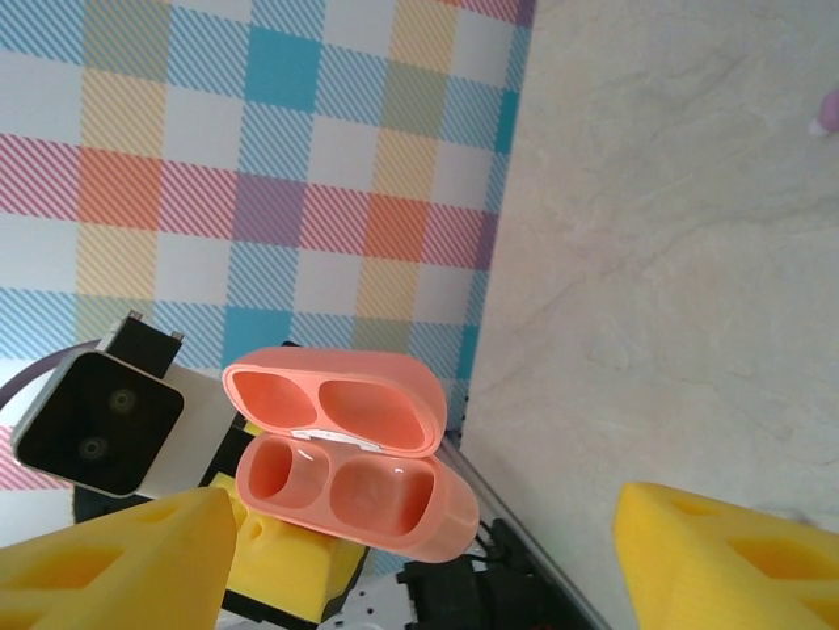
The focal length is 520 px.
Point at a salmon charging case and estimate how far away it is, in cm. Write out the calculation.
Pixel: (342, 465)
Edge pixels: (345, 537), (356, 351)
Size in pixels = √((356 - 345)² + (537 - 351)²) = 186 px
True size ≈ 3.9 cm
Distance = focal length · true size / size in pixels = 520 · 3.9 / 186 = 10.9 cm
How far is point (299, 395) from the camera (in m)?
0.125
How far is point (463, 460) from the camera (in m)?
0.732
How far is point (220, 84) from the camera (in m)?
0.624
